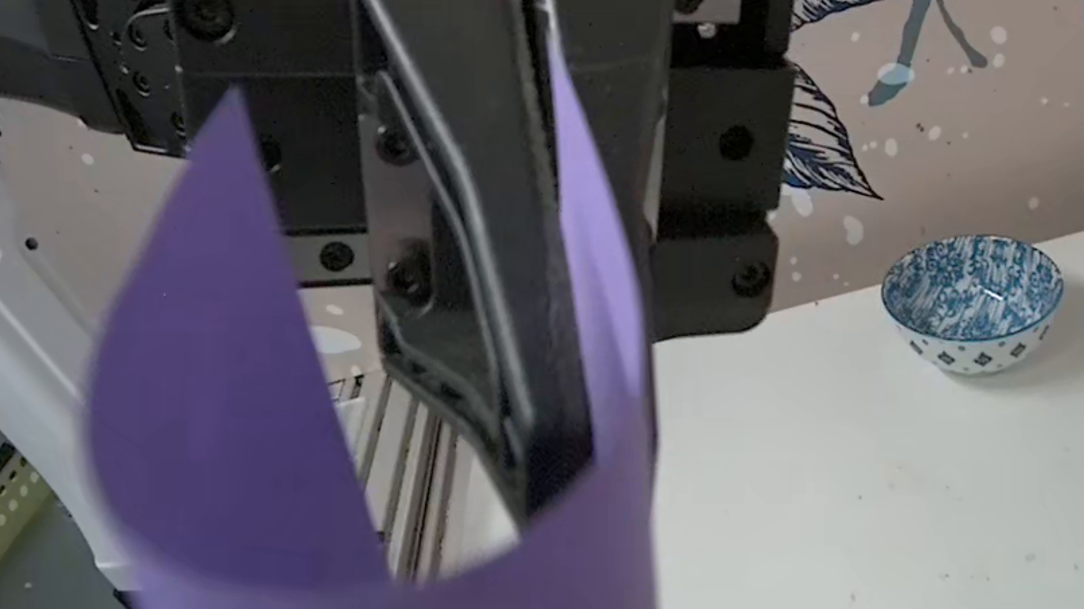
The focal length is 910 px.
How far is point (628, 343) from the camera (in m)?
0.082
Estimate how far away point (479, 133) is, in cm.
10.8
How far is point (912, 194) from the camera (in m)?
0.797
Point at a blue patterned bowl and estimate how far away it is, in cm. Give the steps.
Location: (969, 288)
Edges: (884, 305), (1057, 305)
Span in pixels = 1057 - 884 = 173 px
Physical span ≈ 11.6 cm
Depth = focal length · physical span / span in pixels = 910 · 11.6 / 173 = 61.0 cm
